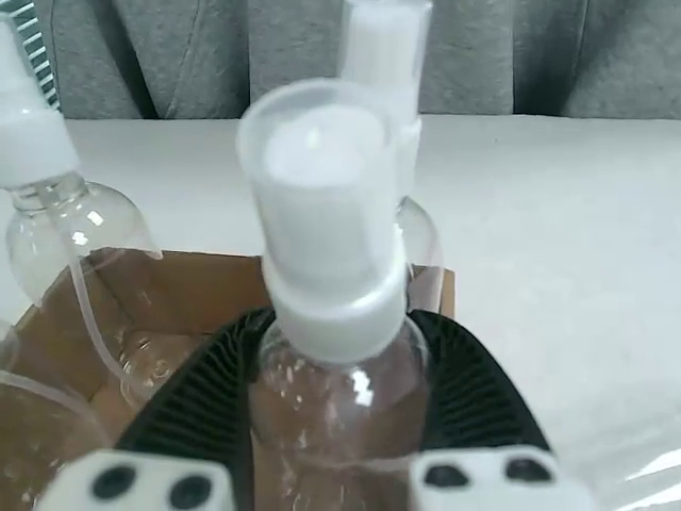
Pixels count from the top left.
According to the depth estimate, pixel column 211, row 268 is 10 in from the camera.
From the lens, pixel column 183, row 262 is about 10 in away.
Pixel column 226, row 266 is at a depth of 10 in.
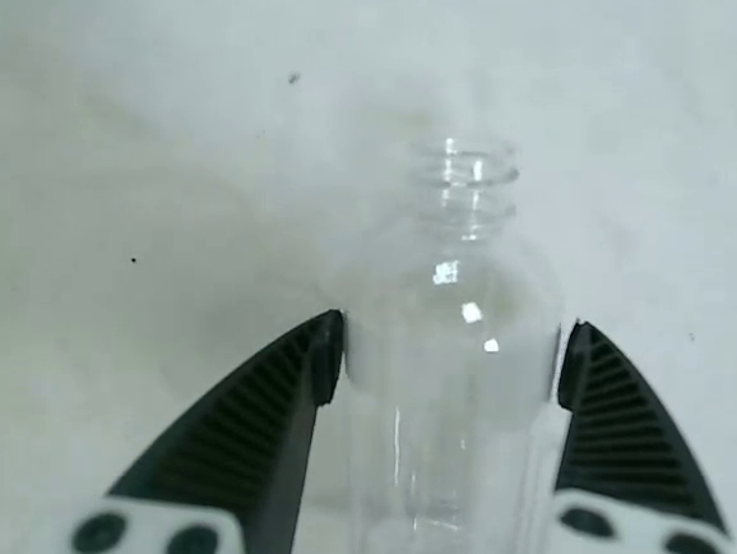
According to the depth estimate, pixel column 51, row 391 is 6 in from the camera.
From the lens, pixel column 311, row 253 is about 5 in away.
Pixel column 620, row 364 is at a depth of 4 in.
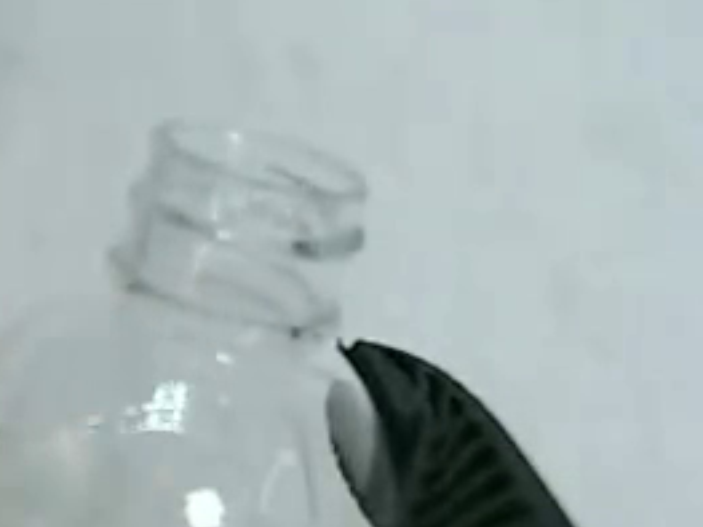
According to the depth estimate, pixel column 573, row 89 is 9 in from the camera.
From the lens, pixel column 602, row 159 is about 9 in away.
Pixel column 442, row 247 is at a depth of 9 in.
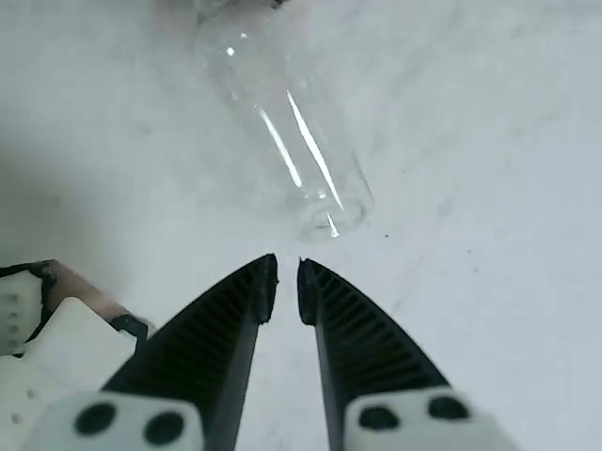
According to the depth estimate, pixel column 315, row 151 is 8 in from the camera.
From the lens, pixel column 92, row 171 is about 8 in away.
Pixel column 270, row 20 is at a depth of 7 in.
